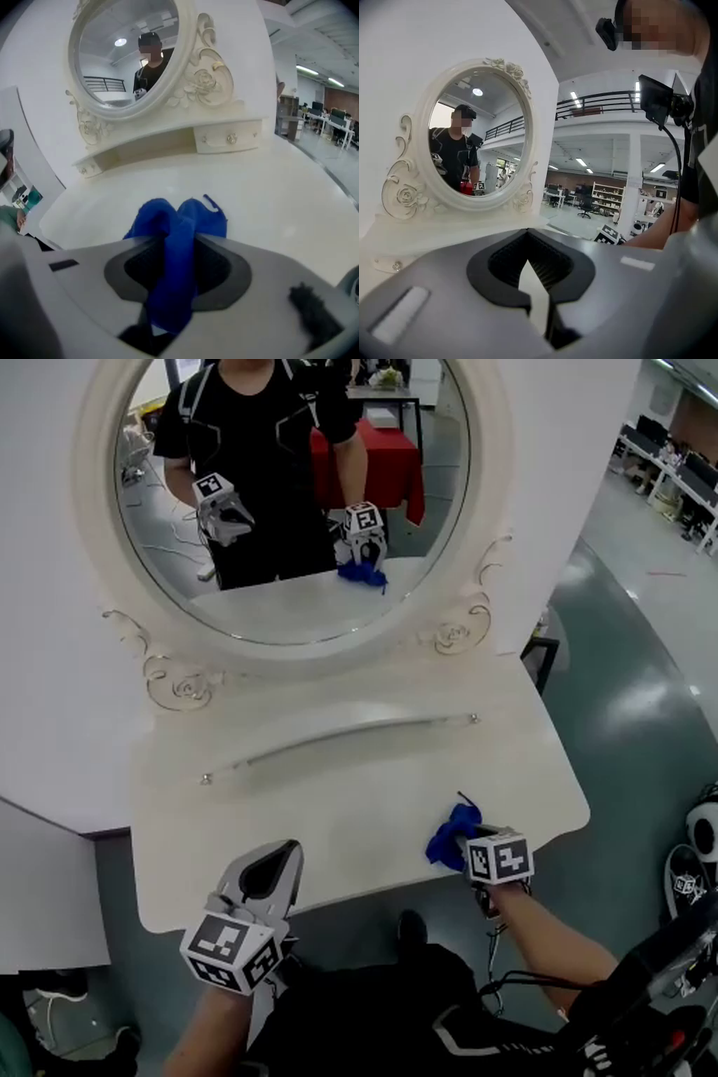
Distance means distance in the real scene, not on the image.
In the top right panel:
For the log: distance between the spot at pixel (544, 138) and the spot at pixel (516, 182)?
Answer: Just about 37.2 centimeters.
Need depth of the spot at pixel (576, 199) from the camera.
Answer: Somewhere near 568.7 centimeters.
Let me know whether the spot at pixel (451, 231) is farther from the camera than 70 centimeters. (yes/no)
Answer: No
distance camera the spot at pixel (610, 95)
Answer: It's about 223.8 centimeters away.
